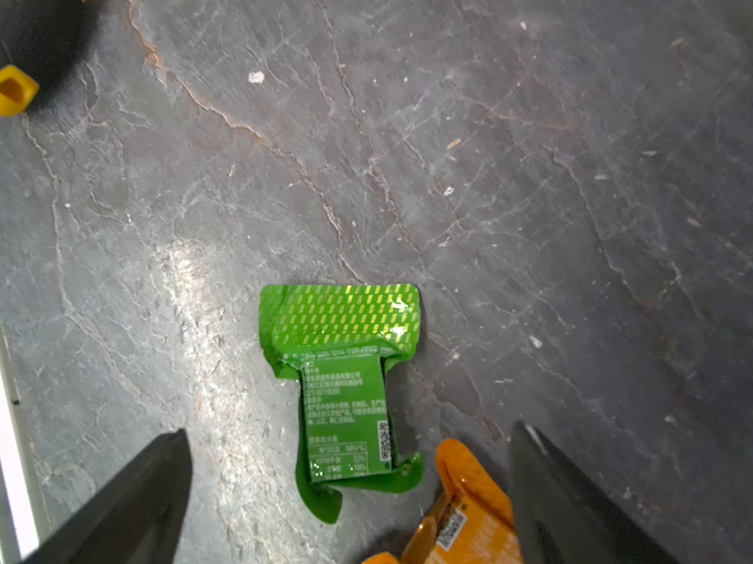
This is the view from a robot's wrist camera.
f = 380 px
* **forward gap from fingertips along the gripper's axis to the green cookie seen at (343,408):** 4.0 centimetres
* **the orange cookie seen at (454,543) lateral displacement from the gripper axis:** Right: 4.0 centimetres
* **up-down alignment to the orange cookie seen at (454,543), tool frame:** Down: 6.2 centimetres
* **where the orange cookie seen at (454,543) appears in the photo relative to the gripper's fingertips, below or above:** Below
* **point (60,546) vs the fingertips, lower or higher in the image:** Lower
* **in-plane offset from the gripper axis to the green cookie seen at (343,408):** Left: 0.1 centimetres / down: 2.6 centimetres
